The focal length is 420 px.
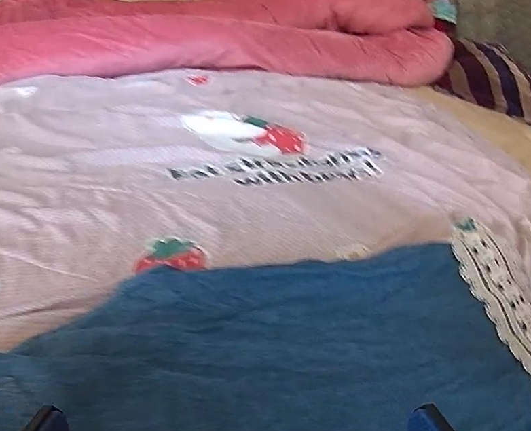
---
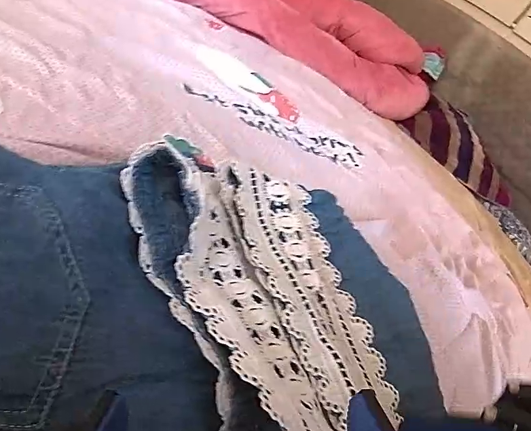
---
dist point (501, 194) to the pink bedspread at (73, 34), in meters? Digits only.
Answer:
1.247
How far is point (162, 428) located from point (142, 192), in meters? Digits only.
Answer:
0.109
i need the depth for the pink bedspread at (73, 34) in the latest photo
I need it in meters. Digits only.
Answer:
0.363
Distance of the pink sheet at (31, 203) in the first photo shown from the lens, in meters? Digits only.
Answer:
0.351
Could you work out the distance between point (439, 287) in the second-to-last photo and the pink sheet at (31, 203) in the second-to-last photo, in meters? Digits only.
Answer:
0.360
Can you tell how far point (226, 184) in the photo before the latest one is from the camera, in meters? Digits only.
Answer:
0.415
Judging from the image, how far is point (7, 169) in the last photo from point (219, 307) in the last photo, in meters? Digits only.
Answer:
0.105
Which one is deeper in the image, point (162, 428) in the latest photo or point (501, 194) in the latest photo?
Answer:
point (501, 194) in the latest photo
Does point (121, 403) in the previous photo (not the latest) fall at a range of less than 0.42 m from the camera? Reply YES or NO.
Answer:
YES.
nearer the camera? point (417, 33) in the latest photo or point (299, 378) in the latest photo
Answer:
point (299, 378) in the latest photo
